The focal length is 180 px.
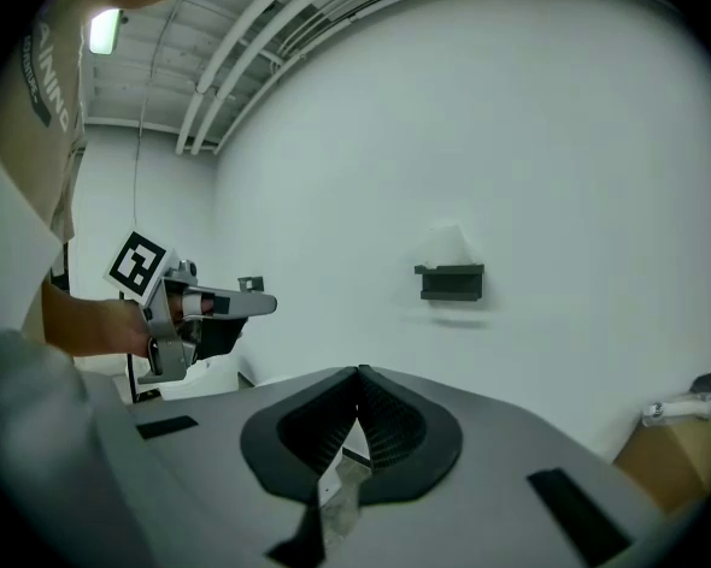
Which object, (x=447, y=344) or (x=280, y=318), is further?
(x=280, y=318)

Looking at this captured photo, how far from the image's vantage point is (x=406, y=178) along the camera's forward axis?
498mm

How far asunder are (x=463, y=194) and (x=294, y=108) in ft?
3.428

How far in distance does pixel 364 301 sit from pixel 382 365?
245 millimetres

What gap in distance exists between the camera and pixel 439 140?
1.374ft

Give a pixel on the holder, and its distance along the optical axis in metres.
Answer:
(451,282), 0.470 metres

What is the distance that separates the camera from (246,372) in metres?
1.517

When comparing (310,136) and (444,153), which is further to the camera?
(310,136)

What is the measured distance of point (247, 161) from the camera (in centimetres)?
108.7

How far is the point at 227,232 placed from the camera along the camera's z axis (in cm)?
138.3

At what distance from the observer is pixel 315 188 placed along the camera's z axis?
71.6 cm

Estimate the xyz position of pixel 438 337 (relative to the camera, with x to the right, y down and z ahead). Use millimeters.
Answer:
(247, 163, 511)

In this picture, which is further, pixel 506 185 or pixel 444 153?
pixel 444 153

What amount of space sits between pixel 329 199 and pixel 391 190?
26.4 cm

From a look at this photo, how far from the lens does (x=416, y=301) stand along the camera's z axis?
1.761 ft

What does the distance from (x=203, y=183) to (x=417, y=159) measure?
231.5cm

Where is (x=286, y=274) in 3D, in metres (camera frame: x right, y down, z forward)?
(-0.353, -0.044, 0.897)

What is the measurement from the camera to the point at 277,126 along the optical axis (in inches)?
33.44
